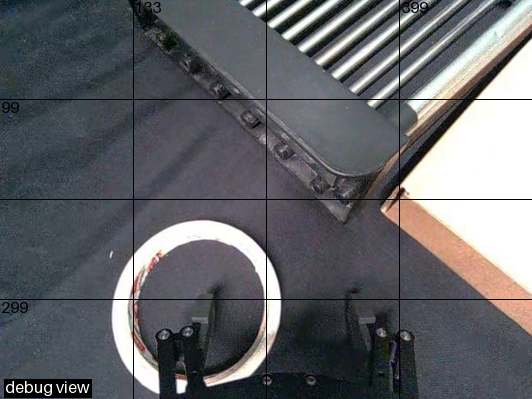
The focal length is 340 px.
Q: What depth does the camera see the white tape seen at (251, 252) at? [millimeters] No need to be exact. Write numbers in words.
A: One hundred ninety-one millimetres
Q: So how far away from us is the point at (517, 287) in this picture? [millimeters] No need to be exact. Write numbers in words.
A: One hundred fifty-two millimetres
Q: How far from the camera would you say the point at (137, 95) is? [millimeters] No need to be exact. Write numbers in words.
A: Two hundred forty-nine millimetres
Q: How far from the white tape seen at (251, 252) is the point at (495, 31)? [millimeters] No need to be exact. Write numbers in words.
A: One hundred fifty-nine millimetres
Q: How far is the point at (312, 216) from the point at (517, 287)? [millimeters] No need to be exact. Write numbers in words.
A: One hundred seven millimetres
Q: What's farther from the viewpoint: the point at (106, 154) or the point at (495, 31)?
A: The point at (106, 154)
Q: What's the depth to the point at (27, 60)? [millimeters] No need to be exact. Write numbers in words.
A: Two hundred sixty-nine millimetres
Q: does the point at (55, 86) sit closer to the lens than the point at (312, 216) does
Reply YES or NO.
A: NO
